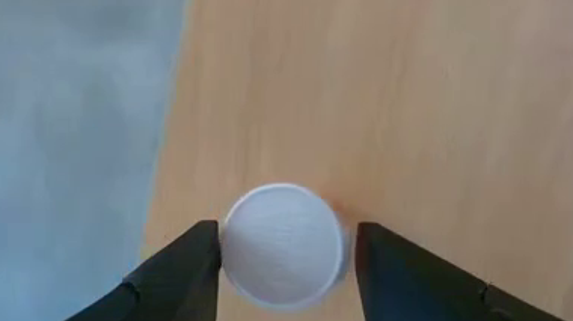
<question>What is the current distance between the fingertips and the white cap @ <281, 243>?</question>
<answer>13 mm in a straight line.</answer>
